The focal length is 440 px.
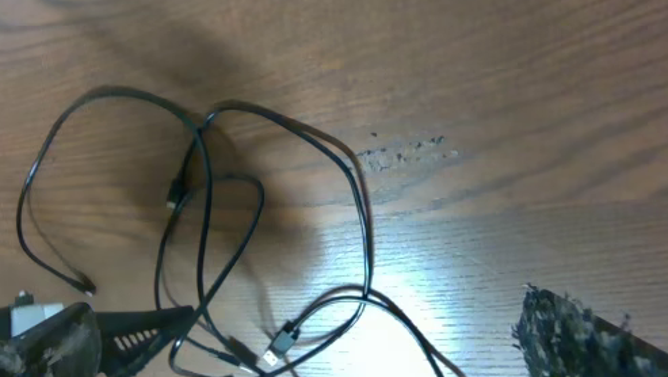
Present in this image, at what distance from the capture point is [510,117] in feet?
0.943

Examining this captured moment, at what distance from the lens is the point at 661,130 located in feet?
0.873

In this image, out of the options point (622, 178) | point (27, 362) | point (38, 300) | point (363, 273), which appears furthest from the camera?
point (38, 300)

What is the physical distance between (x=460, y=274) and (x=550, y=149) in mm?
102

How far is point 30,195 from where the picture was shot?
0.435 meters

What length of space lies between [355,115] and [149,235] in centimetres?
22.4

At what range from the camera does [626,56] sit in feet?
0.863

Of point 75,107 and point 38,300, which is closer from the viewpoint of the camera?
point 75,107

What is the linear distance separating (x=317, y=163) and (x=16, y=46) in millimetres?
327

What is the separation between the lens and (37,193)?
43.1 cm

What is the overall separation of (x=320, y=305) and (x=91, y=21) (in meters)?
0.316

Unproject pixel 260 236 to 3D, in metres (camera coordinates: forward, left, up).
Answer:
(0.360, 0.061, -0.040)

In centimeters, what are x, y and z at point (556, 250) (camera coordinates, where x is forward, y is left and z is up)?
(29.6, -14.3, -4.0)

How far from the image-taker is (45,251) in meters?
0.445

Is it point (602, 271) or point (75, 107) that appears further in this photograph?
point (75, 107)

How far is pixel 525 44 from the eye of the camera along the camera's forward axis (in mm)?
276

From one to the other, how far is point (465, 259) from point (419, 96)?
0.117 metres

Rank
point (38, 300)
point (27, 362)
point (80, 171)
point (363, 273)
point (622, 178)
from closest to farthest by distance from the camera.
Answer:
point (27, 362), point (622, 178), point (363, 273), point (80, 171), point (38, 300)

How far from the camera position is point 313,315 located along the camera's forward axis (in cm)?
36.1

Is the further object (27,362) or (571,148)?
(571,148)

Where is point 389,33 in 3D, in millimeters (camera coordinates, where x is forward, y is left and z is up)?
(298, -37, 104)

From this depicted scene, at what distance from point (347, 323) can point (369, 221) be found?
0.087 m

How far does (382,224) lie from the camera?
1.074ft
